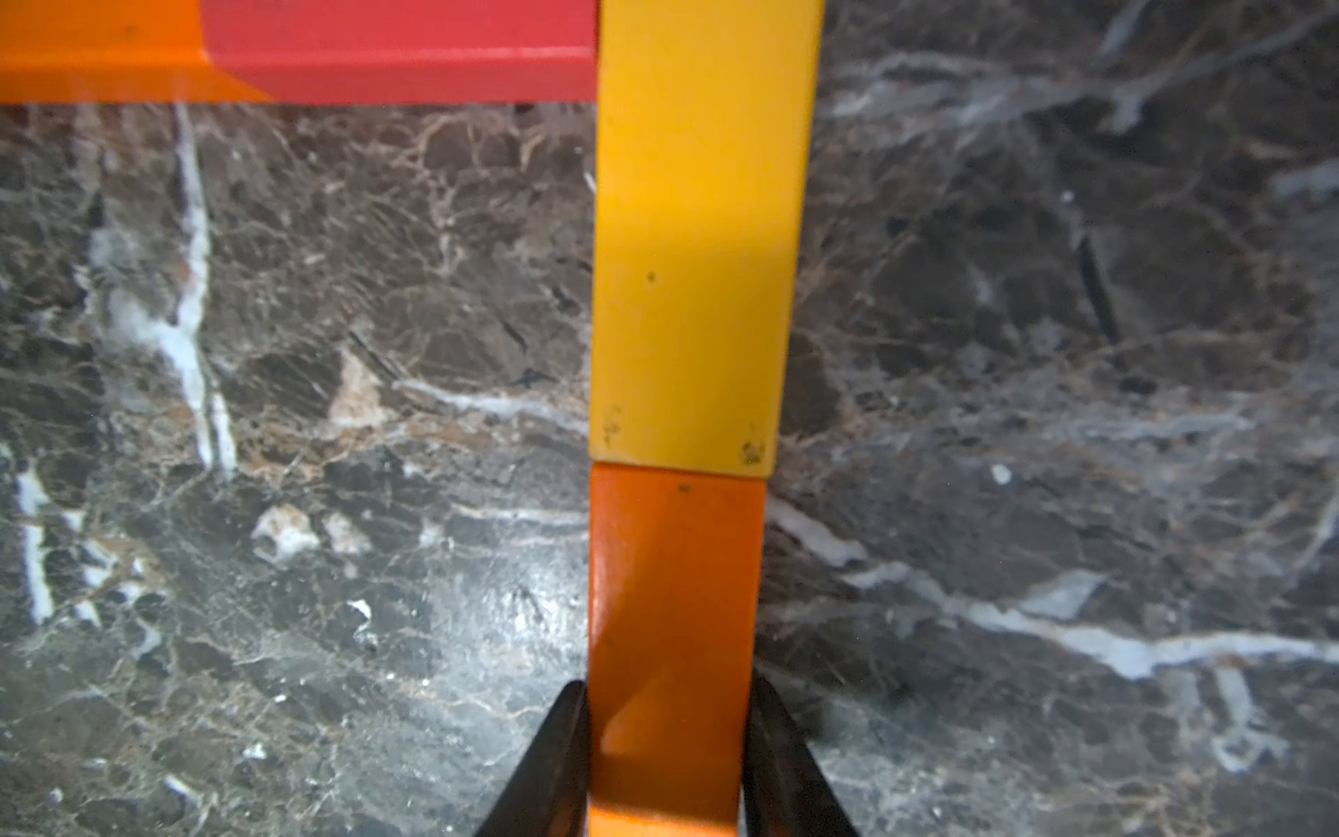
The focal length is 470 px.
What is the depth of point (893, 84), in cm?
7.2
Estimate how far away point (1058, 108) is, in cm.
7.0
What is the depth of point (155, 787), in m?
0.13
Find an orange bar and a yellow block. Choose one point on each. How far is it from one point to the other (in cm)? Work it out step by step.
Orange bar: at (676, 524), depth ≈ 7.7 cm
Yellow block: at (708, 68), depth ≈ 6.2 cm
Offset in the image plane ≈ 5.9 cm
Depth offset = 7.7 − 6.2 = 1.5 cm
Straight-line distance = √(offset in the image plane² + depth offset²) = √(5.9² + 1.5²) = 6.1 cm
